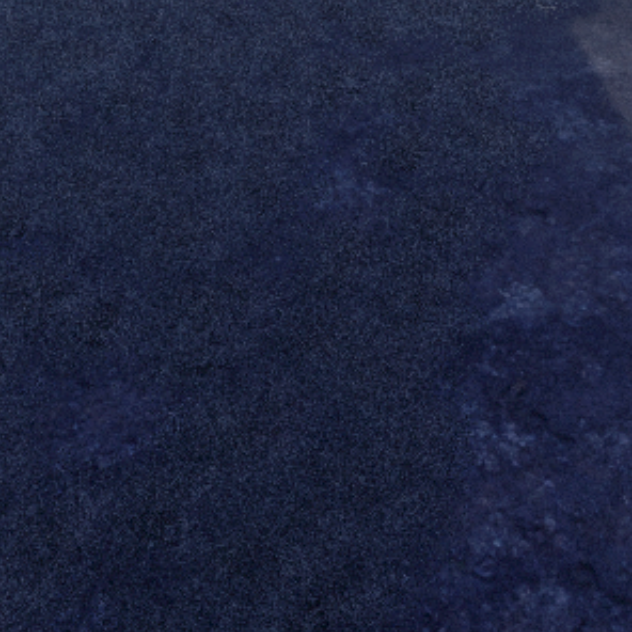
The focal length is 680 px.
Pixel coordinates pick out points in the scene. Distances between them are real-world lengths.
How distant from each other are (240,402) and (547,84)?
6.25 meters

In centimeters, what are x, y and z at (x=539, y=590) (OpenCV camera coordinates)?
(168, 199, 530)

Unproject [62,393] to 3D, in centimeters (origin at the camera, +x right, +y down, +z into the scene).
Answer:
(-213, 60, 664)

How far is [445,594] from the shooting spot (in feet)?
17.6

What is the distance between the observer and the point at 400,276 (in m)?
6.64

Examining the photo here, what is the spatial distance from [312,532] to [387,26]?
7.29 metres

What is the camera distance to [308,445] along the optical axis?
18.8 ft

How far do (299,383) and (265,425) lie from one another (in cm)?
57

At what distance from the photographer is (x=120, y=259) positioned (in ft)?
23.7

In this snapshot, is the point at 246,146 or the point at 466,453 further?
the point at 246,146

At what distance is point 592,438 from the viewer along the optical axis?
5910 millimetres

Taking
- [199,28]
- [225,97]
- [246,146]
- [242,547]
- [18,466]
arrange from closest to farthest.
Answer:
[242,547] → [18,466] → [246,146] → [225,97] → [199,28]

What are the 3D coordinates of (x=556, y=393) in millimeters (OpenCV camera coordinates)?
(2201, 696, 6181)

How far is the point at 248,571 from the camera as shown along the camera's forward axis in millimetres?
5419

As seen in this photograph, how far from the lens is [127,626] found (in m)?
5.27

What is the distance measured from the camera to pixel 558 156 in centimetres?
802

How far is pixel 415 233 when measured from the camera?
23.7ft

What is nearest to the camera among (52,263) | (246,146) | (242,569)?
(242,569)

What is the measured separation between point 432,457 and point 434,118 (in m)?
4.20

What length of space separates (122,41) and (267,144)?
318 centimetres

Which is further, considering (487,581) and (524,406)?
(524,406)

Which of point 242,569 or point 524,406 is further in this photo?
point 524,406

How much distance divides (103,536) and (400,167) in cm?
448
